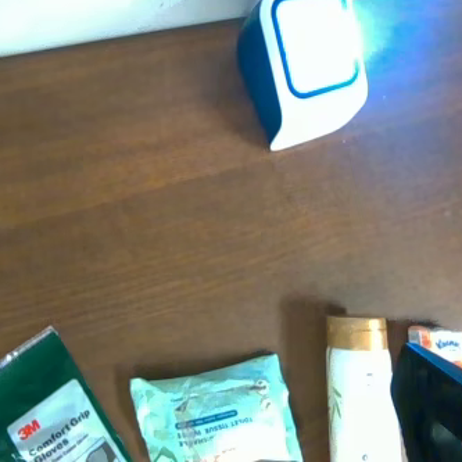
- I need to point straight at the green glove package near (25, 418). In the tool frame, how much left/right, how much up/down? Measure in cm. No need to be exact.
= 11 left / 21 down
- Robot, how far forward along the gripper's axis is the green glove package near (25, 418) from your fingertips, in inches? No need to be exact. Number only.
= 6
